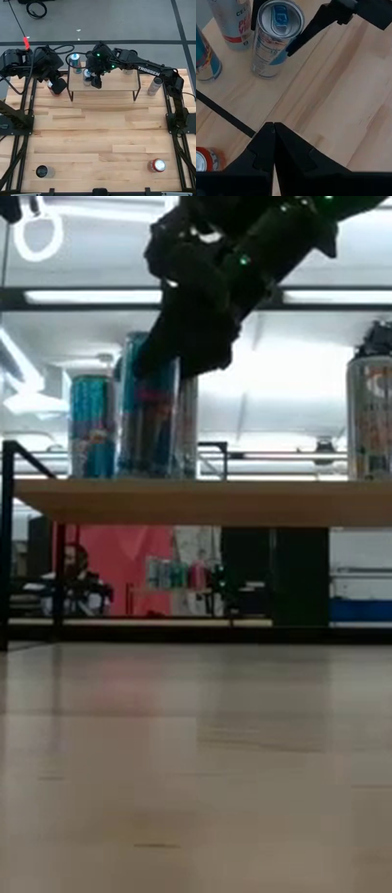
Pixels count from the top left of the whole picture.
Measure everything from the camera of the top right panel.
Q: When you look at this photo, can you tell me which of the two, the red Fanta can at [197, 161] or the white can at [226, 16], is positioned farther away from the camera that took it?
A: The red Fanta can is further.
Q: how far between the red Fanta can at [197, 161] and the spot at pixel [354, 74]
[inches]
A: That's roughly 15.9 in.
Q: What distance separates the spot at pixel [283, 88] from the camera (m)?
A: Close to 0.337 m.
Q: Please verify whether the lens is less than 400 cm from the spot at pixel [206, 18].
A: Yes
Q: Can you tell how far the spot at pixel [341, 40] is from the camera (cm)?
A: I'd say 53.9 cm.
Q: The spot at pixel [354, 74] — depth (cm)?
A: It's roughly 51.8 cm from the lens.
